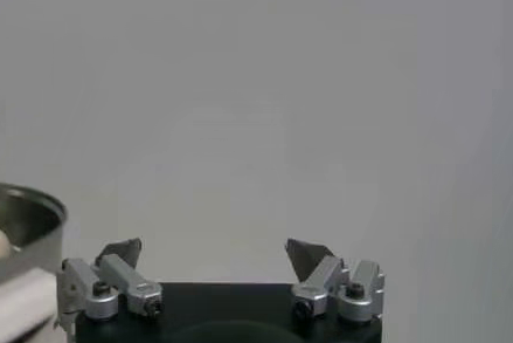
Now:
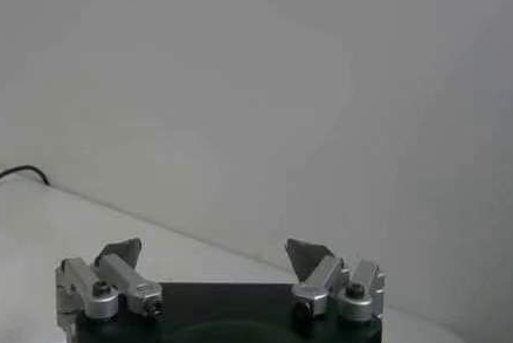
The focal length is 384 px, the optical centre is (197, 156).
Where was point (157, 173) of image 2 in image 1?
[225, 279]
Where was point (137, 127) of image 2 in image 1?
[200, 235]
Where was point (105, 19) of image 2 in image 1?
[157, 138]
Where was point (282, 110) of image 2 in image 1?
[343, 209]
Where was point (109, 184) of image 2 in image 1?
hidden
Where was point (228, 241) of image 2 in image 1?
hidden
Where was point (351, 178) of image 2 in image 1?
[428, 271]
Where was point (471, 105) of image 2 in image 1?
out of view
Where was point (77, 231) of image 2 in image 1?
out of view
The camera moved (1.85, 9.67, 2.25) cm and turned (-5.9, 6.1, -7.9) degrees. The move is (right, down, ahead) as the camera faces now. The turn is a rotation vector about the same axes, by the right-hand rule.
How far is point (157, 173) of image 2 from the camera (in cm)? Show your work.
Match in image 1: (225, 279)
Lens distortion: small
With the camera's turn undone = (225, 279) rotated by (5.9, -6.1, 7.9) degrees = (170, 237)
Parallax in y = 237 - 173 = 64 px
Pixels from centre = 237 - 156 = 81 px
Depth = (focal length * move down - pixels from centre * move ahead) / parallax = (384 * 9.67 - 81 * 2.25) / 64 = (3713.28 - 182.25) / 64 = 3531.03 / 64 = 55.2 cm
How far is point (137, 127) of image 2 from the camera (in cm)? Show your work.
Match in image 1: (200, 235)
Lens distortion: small
With the camera's turn undone = (200, 235) rotated by (5.9, -6.1, 7.9) degrees = (151, 192)
Parallax in y = 192 - 127 = 65 px
Pixels from centre = 192 - 156 = 36 px
Depth = (focal length * move down - pixels from centre * move ahead) / parallax = (384 * 9.67 - 36 * 2.25) / 65 = (3713.28 - 81) / 65 = 3632.28 / 65 = 55.9 cm
